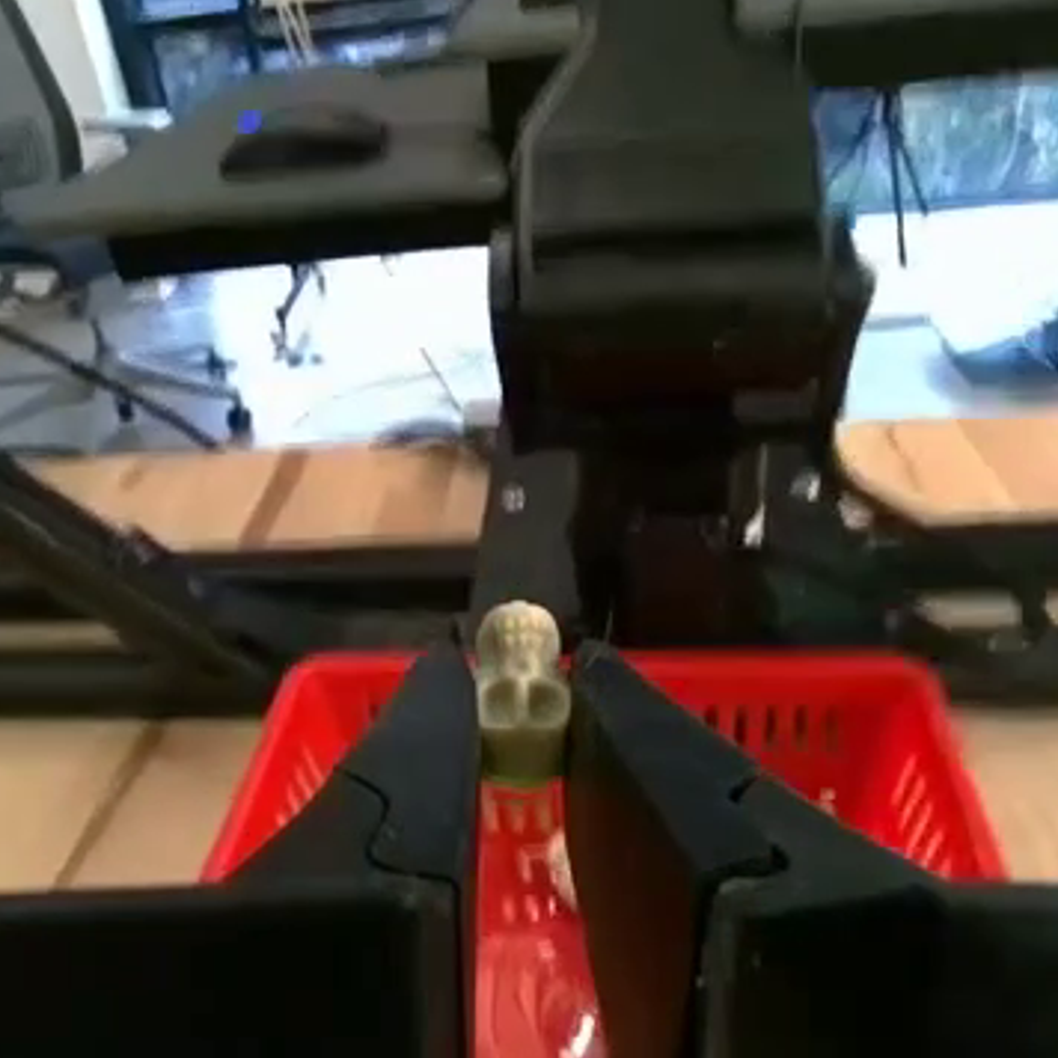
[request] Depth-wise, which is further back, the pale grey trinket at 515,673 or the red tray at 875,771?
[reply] The red tray is further away.
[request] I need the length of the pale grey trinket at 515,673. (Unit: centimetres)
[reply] 2.0 centimetres end to end.
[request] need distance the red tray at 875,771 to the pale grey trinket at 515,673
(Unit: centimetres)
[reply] Somewhere around 16.4 centimetres.
